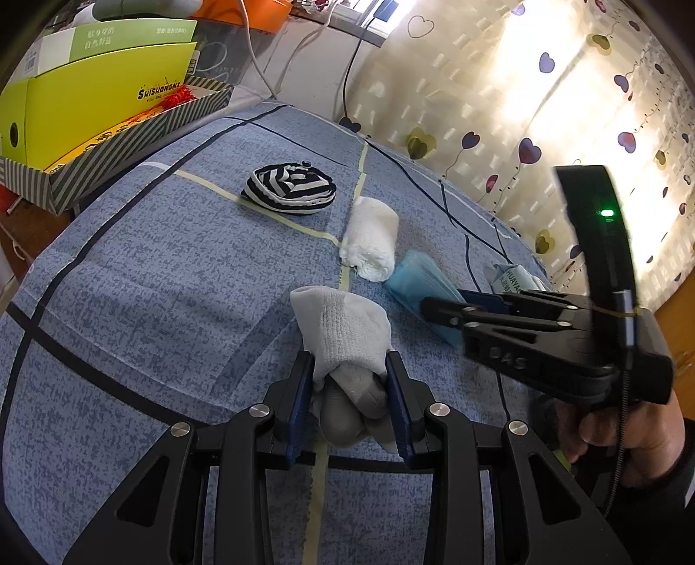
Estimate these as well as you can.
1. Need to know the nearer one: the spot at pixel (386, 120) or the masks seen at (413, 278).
the masks seen at (413, 278)
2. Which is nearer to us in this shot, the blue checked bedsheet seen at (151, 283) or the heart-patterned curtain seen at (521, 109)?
the blue checked bedsheet
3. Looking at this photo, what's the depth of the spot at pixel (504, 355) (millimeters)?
104 millimetres
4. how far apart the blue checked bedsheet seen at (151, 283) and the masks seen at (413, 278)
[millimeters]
168 millimetres
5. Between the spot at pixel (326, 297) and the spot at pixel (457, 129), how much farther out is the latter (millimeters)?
321 millimetres
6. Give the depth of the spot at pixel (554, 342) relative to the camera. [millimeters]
92 millimetres
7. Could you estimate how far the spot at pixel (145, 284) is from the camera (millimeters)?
109 millimetres
